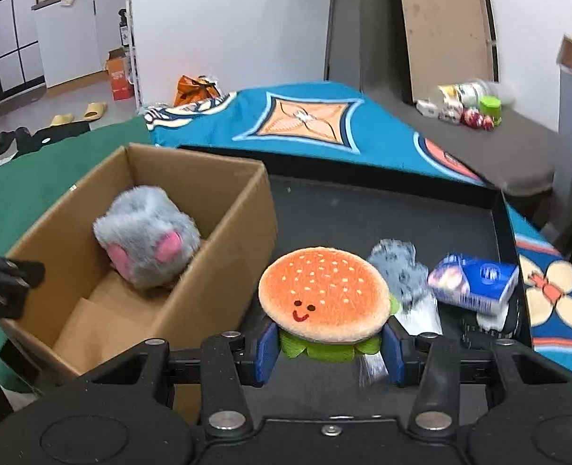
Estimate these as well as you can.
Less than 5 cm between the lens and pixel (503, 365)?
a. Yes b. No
b

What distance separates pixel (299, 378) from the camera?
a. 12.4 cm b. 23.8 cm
b

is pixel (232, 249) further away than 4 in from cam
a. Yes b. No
a

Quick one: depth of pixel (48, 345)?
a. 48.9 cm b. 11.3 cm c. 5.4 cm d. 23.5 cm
d

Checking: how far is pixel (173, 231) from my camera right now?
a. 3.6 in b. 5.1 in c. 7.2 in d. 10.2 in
d

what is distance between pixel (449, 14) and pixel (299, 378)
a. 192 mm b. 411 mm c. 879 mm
c

